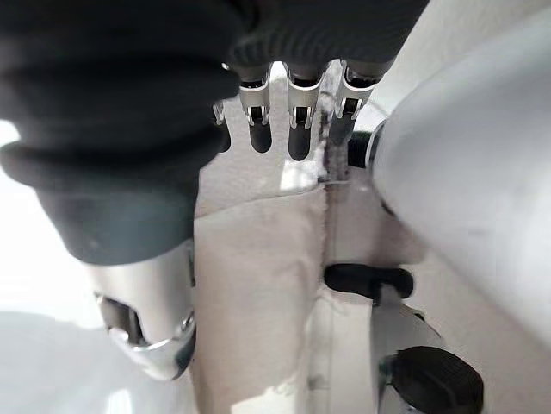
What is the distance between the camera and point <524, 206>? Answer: 5.9 inches
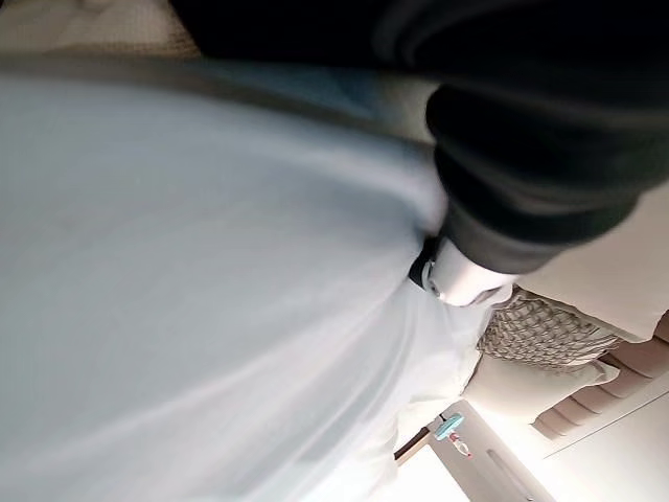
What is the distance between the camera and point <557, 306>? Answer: 27.3 inches
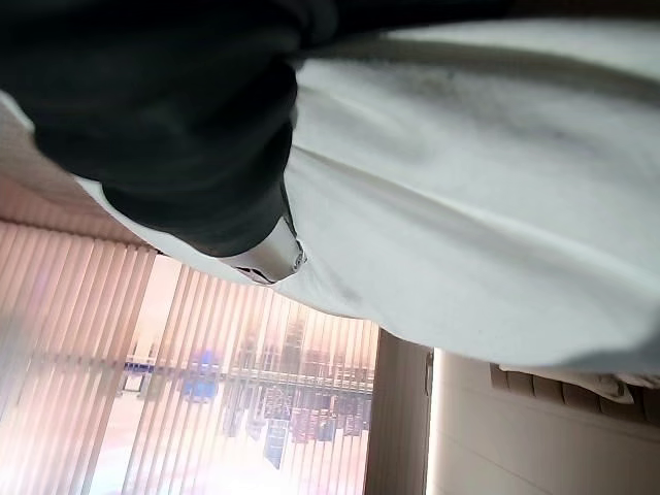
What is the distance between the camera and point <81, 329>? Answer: 70.6 inches
